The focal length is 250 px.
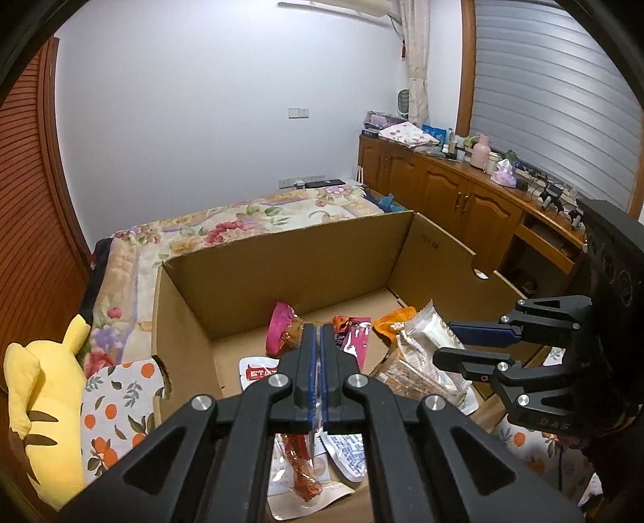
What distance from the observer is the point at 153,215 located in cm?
161.4

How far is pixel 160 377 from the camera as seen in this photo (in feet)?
0.74

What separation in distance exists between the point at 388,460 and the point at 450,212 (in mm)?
1630

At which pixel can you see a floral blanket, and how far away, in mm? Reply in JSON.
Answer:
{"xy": [225, 225], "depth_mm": 1052}

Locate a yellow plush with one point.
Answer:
(40, 406)

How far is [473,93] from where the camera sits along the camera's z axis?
1.25 m

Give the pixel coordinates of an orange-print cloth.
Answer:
[120,398]

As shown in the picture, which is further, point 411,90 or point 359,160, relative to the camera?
point 359,160

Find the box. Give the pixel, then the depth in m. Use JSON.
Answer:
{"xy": [281, 258], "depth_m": 0.257}

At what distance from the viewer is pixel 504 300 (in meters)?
0.20

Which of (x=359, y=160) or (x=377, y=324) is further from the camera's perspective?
(x=359, y=160)

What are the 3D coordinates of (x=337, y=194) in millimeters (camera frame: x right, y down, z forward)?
(98, -400, 1335)

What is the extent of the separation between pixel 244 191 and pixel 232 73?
979 mm

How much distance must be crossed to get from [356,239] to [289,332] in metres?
0.13

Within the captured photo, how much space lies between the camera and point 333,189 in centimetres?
137.8

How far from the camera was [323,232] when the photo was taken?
263 millimetres

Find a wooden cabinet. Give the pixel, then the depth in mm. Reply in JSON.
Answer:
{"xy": [455, 189], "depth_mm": 1310}

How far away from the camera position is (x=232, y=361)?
25.6 cm

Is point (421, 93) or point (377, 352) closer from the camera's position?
point (377, 352)

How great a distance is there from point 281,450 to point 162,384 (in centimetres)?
16.1

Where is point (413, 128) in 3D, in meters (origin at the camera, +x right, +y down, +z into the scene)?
(0.731, -1.084, 1.621)

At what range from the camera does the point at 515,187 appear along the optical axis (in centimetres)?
107.8
